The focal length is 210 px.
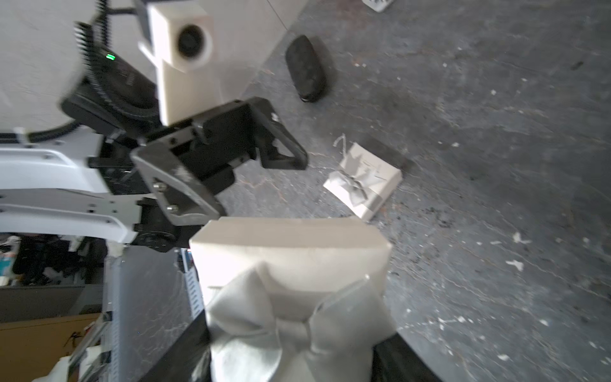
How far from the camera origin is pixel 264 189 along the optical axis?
0.433m

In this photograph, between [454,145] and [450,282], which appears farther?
[454,145]

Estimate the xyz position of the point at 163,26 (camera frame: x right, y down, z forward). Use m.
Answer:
(-0.078, -0.091, 0.127)

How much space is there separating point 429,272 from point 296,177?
0.241 metres

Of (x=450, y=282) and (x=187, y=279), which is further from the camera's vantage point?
(x=187, y=279)

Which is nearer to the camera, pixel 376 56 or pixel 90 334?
pixel 376 56

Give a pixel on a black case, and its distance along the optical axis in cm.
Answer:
(305,69), 40.4 cm

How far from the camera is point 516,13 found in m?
0.259

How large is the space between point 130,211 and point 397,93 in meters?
0.475

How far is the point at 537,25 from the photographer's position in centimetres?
24.4

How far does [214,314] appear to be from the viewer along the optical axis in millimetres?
76

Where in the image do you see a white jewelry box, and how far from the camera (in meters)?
(290,251), 0.076 meters

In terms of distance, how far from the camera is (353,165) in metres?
0.292

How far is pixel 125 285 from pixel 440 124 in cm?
91.3

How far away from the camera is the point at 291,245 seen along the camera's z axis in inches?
3.05

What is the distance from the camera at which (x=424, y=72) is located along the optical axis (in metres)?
0.306

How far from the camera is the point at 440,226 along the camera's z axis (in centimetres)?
24.9

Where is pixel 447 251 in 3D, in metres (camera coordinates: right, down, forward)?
(0.172, 0.063, 0.239)

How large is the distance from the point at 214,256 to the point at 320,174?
29.8cm
